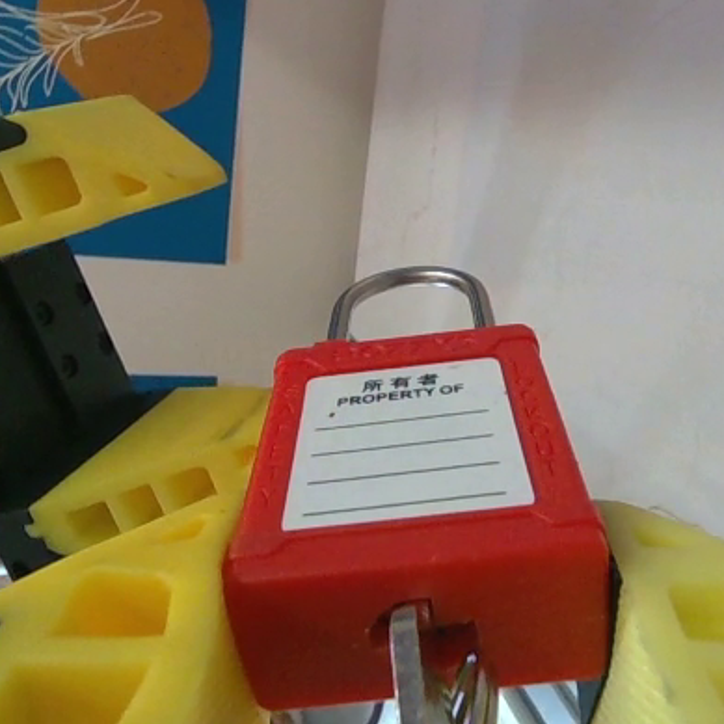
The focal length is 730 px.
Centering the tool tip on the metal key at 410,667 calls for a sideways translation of 0.002 metres to the left.
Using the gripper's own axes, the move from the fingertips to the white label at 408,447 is 0.003 metres to the left, 0.017 metres up and 0.002 metres back.
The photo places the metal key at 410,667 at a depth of 0.071 metres.
